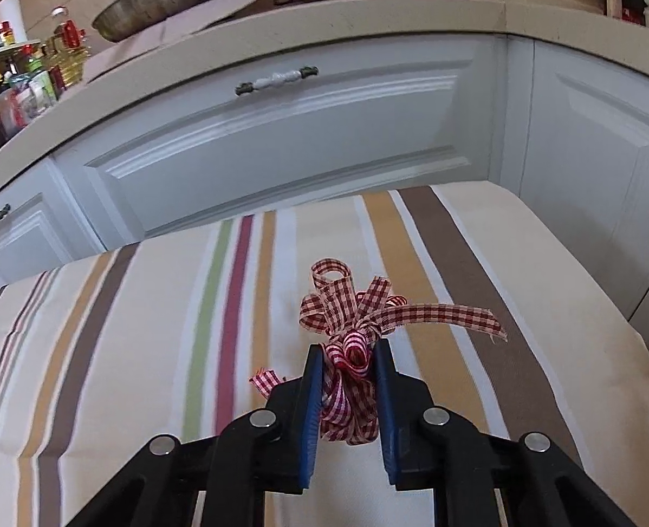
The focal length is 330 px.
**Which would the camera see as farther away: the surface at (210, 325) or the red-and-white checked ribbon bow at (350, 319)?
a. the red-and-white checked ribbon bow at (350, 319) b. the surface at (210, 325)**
b

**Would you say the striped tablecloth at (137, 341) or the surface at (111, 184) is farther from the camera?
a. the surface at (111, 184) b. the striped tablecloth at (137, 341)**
a

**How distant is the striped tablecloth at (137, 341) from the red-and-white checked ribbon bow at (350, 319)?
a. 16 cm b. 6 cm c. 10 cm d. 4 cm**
a

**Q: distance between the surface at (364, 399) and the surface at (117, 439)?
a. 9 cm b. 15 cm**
b

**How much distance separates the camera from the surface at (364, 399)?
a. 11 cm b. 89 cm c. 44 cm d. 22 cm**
a

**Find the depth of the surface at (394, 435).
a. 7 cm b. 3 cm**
a

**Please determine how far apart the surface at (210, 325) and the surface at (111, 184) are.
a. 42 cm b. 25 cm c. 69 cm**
a

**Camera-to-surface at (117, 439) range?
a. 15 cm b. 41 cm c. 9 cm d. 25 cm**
a

